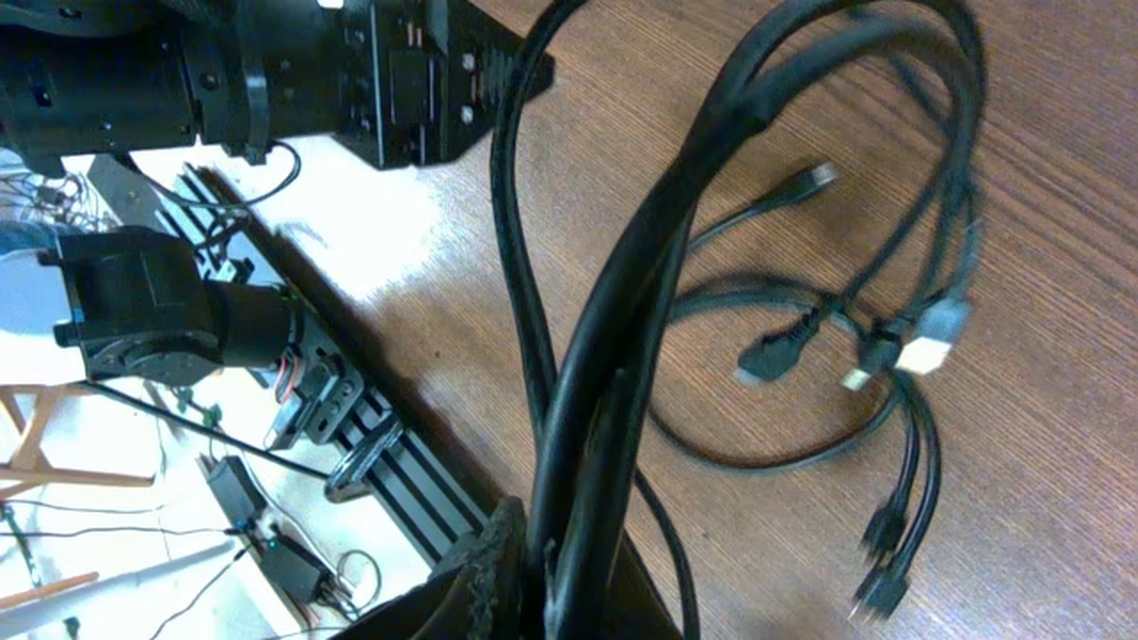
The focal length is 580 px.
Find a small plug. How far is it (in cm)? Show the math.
Position in the image: (882, 534)
Edge pixels: (871, 558), (895, 509)
Apparent size = √((895 - 871)² + (558 - 509)²) = 55 px
Real size ≈ 3.0 cm
Distance = focal length · real size / apparent size = 580 · 3.0 / 55 = 31.6 cm
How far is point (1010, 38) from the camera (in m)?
0.297
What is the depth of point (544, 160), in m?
0.401
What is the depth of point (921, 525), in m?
0.297
